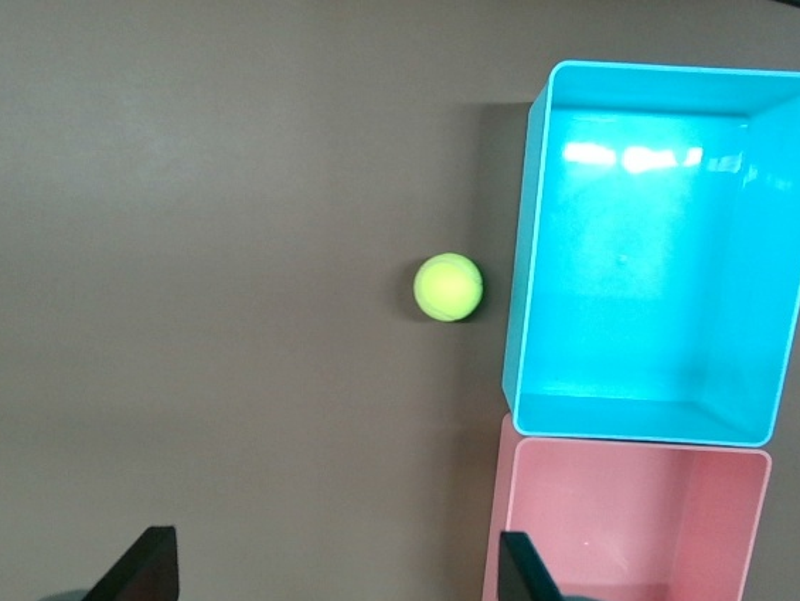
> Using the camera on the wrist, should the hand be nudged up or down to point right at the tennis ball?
up
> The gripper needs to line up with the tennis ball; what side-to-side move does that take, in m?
right: 0.082 m
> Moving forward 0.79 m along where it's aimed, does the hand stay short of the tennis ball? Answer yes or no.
no
